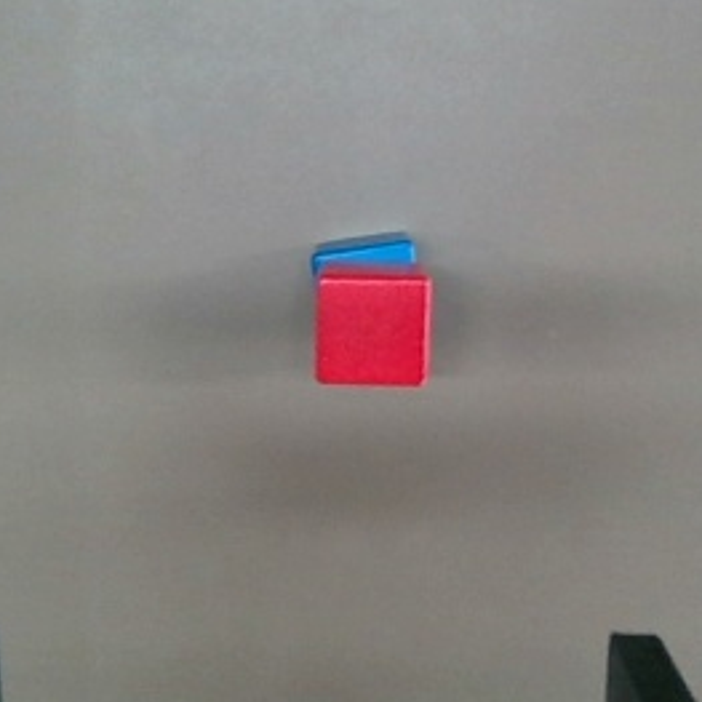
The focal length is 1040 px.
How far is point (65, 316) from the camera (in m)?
0.55
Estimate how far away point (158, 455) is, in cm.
55.9
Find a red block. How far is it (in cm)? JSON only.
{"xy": [369, 308], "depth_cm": 44.9}
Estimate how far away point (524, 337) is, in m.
0.55
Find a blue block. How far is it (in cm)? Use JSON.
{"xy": [369, 249], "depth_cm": 49.7}
